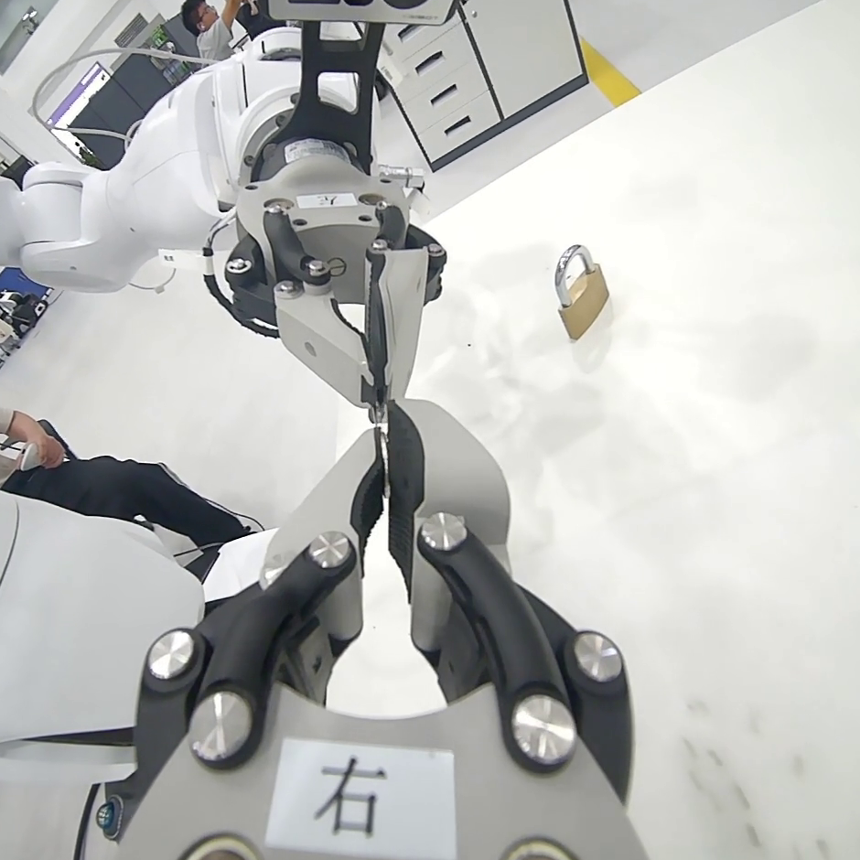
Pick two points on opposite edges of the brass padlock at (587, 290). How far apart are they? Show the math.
Actual size ≈ 3.5 cm
Edge pixels: (557, 295), (606, 288)
Apparent size = √((606 - 557)² + (295 - 288)²) = 49 px
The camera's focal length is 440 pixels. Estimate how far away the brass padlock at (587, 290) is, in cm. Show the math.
Depth = focal length · actual size / apparent size = 440 · 3.5 / 49 = 31.4 cm
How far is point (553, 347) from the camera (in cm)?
33.8
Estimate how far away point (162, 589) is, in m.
0.435
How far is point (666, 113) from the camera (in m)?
0.392
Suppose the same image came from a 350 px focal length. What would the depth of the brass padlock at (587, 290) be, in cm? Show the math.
Depth = focal length · actual size / apparent size = 350 · 3.5 / 49 = 25.0 cm
